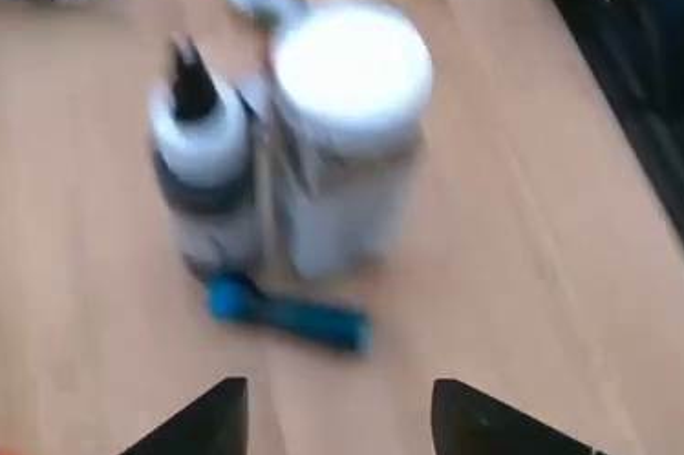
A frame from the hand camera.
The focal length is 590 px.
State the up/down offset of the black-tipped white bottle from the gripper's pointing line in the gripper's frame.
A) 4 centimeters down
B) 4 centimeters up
B

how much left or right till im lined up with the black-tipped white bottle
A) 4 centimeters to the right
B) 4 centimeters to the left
B

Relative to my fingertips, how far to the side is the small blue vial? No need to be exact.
1 centimeter to the left

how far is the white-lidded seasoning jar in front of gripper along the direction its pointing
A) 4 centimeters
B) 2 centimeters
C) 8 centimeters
C

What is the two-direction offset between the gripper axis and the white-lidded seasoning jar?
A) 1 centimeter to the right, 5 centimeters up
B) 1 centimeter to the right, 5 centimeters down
A

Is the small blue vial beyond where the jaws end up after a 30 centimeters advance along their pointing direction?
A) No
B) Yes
A

